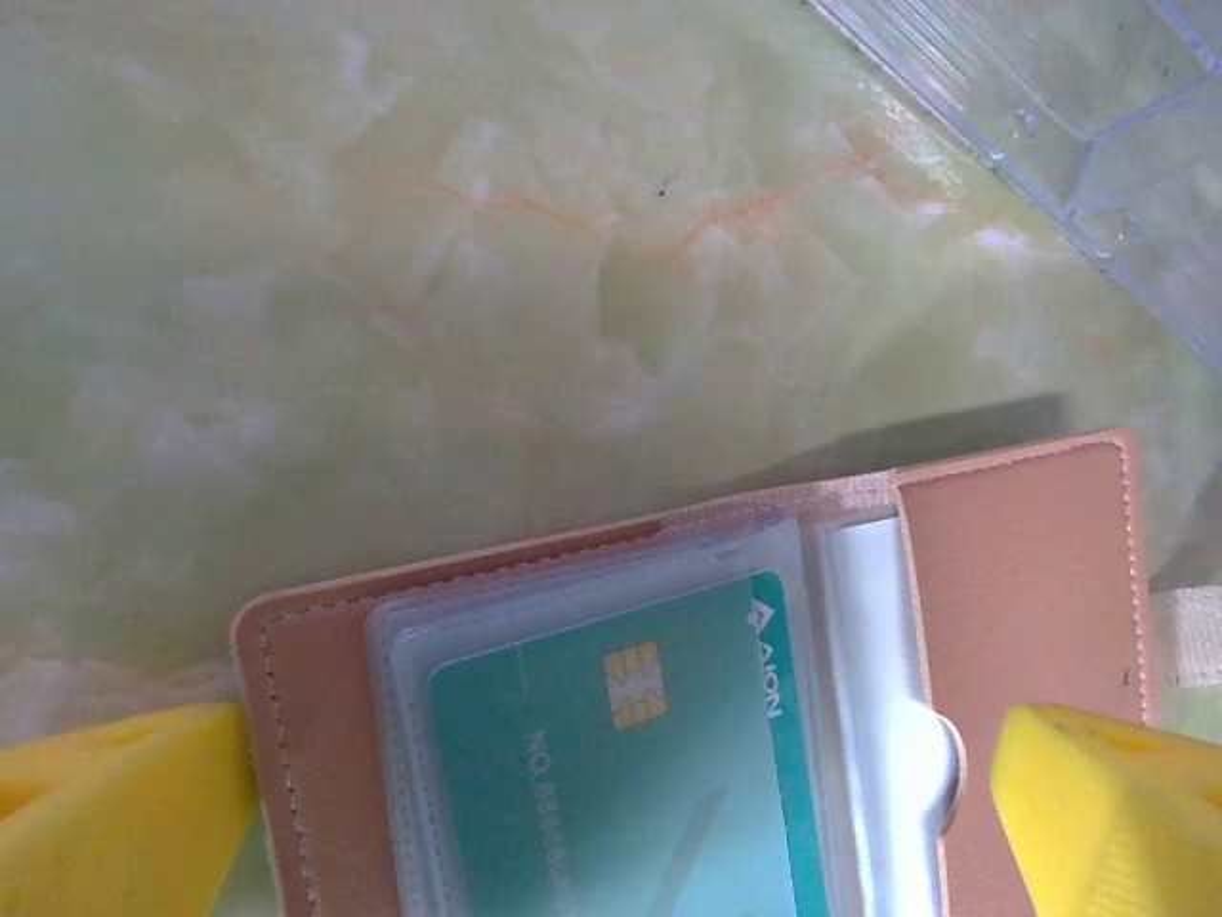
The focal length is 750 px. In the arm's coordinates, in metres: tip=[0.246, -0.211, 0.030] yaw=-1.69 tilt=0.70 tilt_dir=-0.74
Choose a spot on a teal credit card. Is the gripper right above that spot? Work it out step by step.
Teal credit card: at (611, 763)
Going straight down, the gripper lands at: (597, 679)
Offset right in the picture ≈ 0.002 m
Offset up in the picture ≈ -0.012 m
Picture right, in the arm's axes = (cos(yaw), sin(yaw)) = (cos(-1.69), sin(-1.69)) = (-0.119, -0.993)
Picture up, in the arm's axes = (-sin(yaw), cos(yaw)) = (0.993, -0.119)
Move = offset right · picture right + offset up · picture up = 0.002 · (-0.119, -0.993) + (-0.012) · (0.993, -0.119) = (-0.012, -0.001) m
New position = tip + move = (0.246, -0.211) + (-0.012, -0.001) = (0.234, -0.212) m
Length of the move = √((-0.012)² + (-0.001)²) = 0.012 m
Lined up (within 0.02 m)? 0.012 < 0.02, so yes
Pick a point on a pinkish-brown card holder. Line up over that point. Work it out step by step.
Pinkish-brown card holder: at (1033, 574)
Going straight down, the gripper lands at: (597, 679)
Offset right in the picture ≈ 0.085 m
Offset up in the picture ≈ 0.011 m
Picture right, in the arm's axes = (cos(yaw), sin(yaw)) = (cos(-1.69), sin(-1.69)) = (-0.119, -0.993)
Picture up, in the arm's axes = (-sin(yaw), cos(yaw)) = (0.993, -0.119)
Move = offset right · picture right + offset up · picture up = 0.085 · (-0.119, -0.993) + 0.011 · (0.993, -0.119) = (0.001, -0.086) m
New position = tip + move = (0.246, -0.211) + (0.001, -0.086) = (0.247, -0.297) m
Length of the move = √(0.001² + (-0.086)²) = 0.086 m
Lined up to begin with (within 0.02 m)? 0.086 ≥ 0.02, so no
